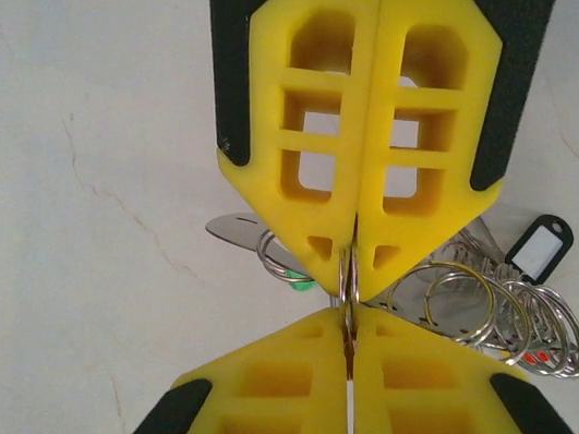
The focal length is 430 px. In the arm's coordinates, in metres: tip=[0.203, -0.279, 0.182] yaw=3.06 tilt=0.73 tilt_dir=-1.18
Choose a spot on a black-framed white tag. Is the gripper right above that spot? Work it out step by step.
Black-framed white tag: at (538, 249)
Where the gripper would land: (456, 285)
Gap right in the picture ≈ 0.041 m
Gap up in the picture ≈ 0.018 m
Picture right, in the arm's axes = (cos(yaw), sin(yaw)) = (cos(3.06), sin(3.06)) = (-0.997, 0.082)
Picture up, in the arm's axes = (-sin(yaw), cos(yaw)) = (-0.082, -0.997)
Move = gap right * picture right + gap up * picture up = 0.041 * (-0.997, 0.082) + 0.018 * (-0.082, -0.997) = (-0.042, -0.015) m
Goal = tip + move = (0.203, -0.279) + (-0.042, -0.015) = (0.161, -0.294) m
Distance to move = sqrt((-0.042)^2 + (-0.015)^2) = 0.045 m
Lined up (within 0.02 m)? 0.045 >= 0.02, so no
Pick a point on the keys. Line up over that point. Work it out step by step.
Keys: at (509, 322)
Where the gripper would land: (456, 285)
Gap right in the picture ≈ 0.025 m
Gap up in the picture ≈ -0.015 m
Picture right, in the arm's axes = (cos(yaw), sin(yaw)) = (cos(3.06), sin(3.06)) = (-0.997, 0.082)
Picture up, in the arm's axes = (-sin(yaw), cos(yaw)) = (-0.082, -0.997)
Move = gap right * picture right + gap up * picture up = 0.025 * (-0.997, 0.082) + (-0.015) * (-0.082, -0.997) = (-0.024, 0.017) m
Goal = tip + move = (0.203, -0.279) + (-0.024, 0.017) = (0.179, -0.262) m
Distance to move = sqrt((-0.024)^2 + 0.017^2) = 0.029 m
Already lined up (within 0.02 m)? 0.029 >= 0.02, so no
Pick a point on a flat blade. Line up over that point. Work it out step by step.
Flat blade: at (237, 231)
Where the gripper would land: (456, 285)
Gap right in the picture ≈ -0.153 m
Gap up in the picture ≈ 0.034 m
Picture right, in the arm's axes = (cos(yaw), sin(yaw)) = (cos(3.06), sin(3.06)) = (-0.997, 0.082)
Picture up, in the arm's axes = (-sin(yaw), cos(yaw)) = (-0.082, -0.997)
Move = gap right * picture right + gap up * picture up = -0.153 * (-0.997, 0.082) + 0.034 * (-0.082, -0.997) = (0.150, -0.046) m
Goal = tip + move = (0.203, -0.279) + (0.150, -0.046) = (0.353, -0.325) m
Distance to move = sqrt(0.150^2 + (-0.046)^2) = 0.157 m
Already lined up (within 0.02 m)? 0.157 >= 0.02, so no
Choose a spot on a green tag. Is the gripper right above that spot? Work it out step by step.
Green tag: at (304, 286)
Where the gripper would land: (456, 285)
Gap right in the picture ≈ -0.098 m
Gap up in the picture ≈ -0.003 m
Picture right, in the arm's axes = (cos(yaw), sin(yaw)) = (cos(3.06), sin(3.06)) = (-0.997, 0.082)
Picture up, in the arm's axes = (-sin(yaw), cos(yaw)) = (-0.082, -0.997)
Move = gap right * picture right + gap up * picture up = -0.098 * (-0.997, 0.082) + (-0.003) * (-0.082, -0.997) = (0.098, -0.005) m
Goal = tip + move = (0.203, -0.279) + (0.098, -0.005) = (0.301, -0.284) m
Distance to move = sqrt(0.098^2 + (-0.005)^2) = 0.098 m
Lined up (within 0.02 m)? 0.098 >= 0.02, so no
